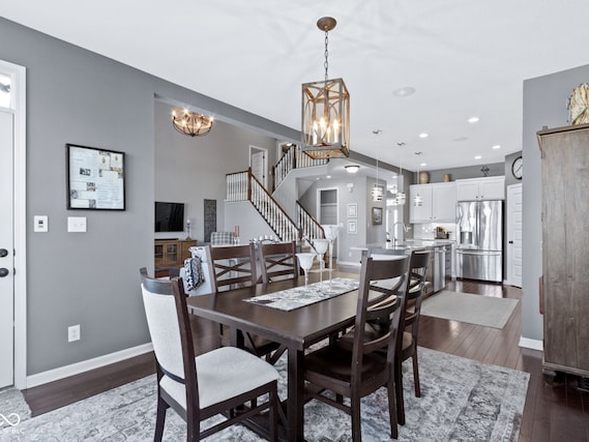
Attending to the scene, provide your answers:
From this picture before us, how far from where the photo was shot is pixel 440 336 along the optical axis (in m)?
3.50

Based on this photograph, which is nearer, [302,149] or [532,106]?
[302,149]

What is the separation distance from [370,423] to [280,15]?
107 inches

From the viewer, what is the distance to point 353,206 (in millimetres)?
9511

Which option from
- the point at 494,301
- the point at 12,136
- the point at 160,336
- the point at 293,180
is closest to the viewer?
the point at 160,336

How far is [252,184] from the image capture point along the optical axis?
28.7ft

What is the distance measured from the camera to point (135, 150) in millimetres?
3144

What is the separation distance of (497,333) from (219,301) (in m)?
3.24

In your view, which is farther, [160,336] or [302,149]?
[302,149]

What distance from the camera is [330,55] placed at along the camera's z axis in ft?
9.23

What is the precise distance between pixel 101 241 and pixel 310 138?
204 centimetres

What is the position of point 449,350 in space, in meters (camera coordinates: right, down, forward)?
(1.50, 1.25, 3.12)

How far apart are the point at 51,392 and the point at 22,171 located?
5.31 ft

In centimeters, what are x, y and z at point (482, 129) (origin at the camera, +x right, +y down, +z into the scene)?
(286, -138, 487)

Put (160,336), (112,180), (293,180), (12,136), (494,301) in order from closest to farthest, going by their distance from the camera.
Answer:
(160,336) → (12,136) → (112,180) → (494,301) → (293,180)

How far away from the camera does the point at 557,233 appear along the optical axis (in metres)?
2.51

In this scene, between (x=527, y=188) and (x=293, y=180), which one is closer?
(x=527, y=188)

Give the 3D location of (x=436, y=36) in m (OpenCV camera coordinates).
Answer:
(1.10, -1.42, 2.50)

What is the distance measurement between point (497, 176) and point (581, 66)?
4.63 meters

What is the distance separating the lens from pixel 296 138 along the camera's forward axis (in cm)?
510

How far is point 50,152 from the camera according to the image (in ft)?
8.69

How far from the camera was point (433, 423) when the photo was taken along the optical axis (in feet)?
6.36

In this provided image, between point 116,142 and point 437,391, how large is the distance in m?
3.31
